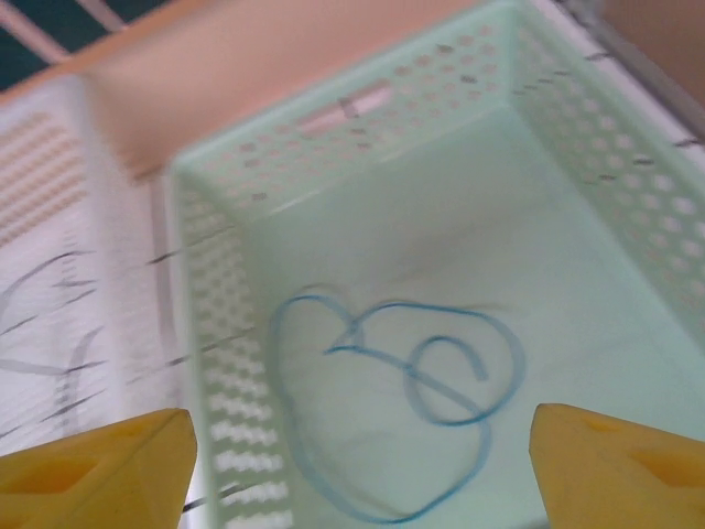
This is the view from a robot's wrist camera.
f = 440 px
(1) Which is the more distant of pixel column 430, row 200 and the pale green basket seen at column 617, row 209?
Solution: pixel column 430, row 200
(2) Estimate how far from the lens pixel column 26, row 87 is. I need it in meters. Just the number.
Solution: 0.36
(3) the depth at pixel column 537, row 392, in meters? Just the number.
Solution: 0.24
(4) Estimate how far the pale green basket seen at column 617, row 209 lies from pixel column 430, row 200 in the physical scene. I need it in meters. Just the number.
Solution: 0.12
(5) I want to know how far pixel column 602, row 397 is from pixel column 40, row 441. I need it in meters. Just the number.
Solution: 0.39
(6) So which is further, pixel column 40, row 441 or pixel column 328, row 368?
Solution: pixel column 40, row 441
